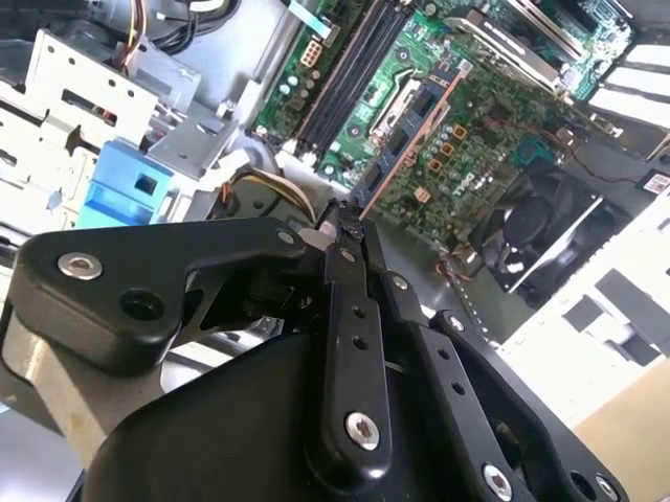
**Question:** Does the black fan at pixel [550, 222] come in narrower than 0.06 meters?
**Answer:** no

**Question:** Which way, right or left, should the black fan at pixel [550, 222] be shifted to be centred horizontally in the image?
**Answer:** left

